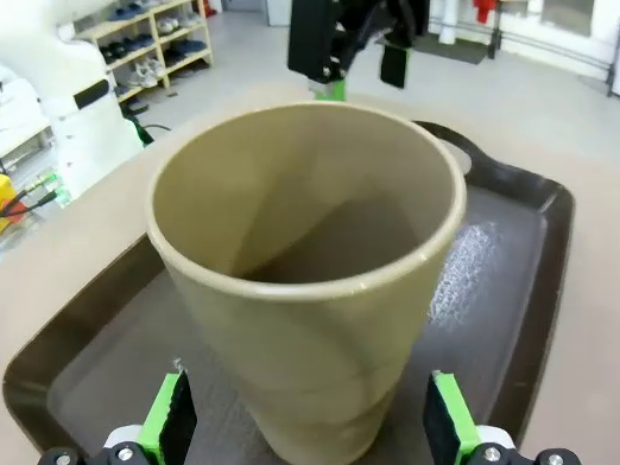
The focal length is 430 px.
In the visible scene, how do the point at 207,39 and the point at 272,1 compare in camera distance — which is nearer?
the point at 207,39

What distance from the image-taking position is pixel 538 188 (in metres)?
0.353

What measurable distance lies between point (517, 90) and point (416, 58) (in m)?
0.823

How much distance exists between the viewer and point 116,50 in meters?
2.662

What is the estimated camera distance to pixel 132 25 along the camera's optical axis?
2.739 metres

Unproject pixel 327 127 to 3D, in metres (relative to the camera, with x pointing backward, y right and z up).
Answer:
(-0.142, 0.006, 0.035)

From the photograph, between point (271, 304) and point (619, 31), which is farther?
point (619, 31)

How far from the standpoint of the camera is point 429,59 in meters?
3.031

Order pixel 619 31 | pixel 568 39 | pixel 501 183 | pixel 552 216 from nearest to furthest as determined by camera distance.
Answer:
pixel 552 216 < pixel 501 183 < pixel 619 31 < pixel 568 39

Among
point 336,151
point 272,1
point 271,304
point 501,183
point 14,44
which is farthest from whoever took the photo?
point 272,1

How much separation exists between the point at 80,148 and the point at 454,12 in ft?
11.417

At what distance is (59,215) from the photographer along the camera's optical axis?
392 mm

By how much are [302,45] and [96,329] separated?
0.238 meters

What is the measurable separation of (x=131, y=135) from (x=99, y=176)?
8.6 centimetres

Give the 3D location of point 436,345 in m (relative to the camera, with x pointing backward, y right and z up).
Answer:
(-0.254, 0.079, -0.070)

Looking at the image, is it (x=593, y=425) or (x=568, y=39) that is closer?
(x=593, y=425)

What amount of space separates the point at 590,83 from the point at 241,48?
2924mm

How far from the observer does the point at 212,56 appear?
321.2 centimetres

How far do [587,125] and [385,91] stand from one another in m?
1.320

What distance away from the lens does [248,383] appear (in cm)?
12.5

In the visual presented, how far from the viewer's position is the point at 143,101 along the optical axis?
284.1 cm

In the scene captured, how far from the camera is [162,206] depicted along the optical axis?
0.362ft

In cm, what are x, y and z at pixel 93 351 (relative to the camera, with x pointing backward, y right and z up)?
(-26.5, -15.1, -8.1)
